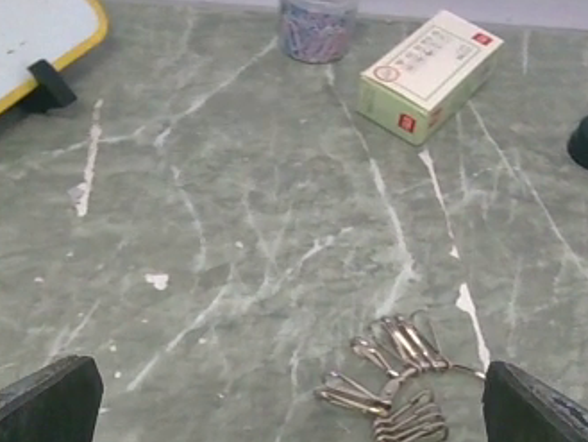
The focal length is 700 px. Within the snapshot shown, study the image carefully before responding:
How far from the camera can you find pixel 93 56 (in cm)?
51.5

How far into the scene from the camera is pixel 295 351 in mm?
371

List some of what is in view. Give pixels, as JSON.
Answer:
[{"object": "ring", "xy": [411, 428]}]

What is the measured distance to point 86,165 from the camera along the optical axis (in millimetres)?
443

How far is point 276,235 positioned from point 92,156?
0.421 ft

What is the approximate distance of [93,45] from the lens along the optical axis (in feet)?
1.714

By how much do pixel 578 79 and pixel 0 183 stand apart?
444mm

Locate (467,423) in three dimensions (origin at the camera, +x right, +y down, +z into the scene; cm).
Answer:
(9.0, 10.5, 35.4)

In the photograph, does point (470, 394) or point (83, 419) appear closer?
point (83, 419)

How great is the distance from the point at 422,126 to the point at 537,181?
0.090m

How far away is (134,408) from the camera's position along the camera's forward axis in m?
0.338

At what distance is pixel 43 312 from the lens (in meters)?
0.369

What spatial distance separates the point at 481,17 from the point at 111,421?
489 mm

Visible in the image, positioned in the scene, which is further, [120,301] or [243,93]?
[243,93]

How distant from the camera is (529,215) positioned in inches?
18.22

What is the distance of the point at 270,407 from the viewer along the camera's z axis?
1.140 ft

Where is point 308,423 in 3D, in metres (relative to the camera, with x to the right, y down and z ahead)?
(0.007, 0.101, 0.344)

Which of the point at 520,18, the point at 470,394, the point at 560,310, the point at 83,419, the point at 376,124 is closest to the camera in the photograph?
the point at 83,419
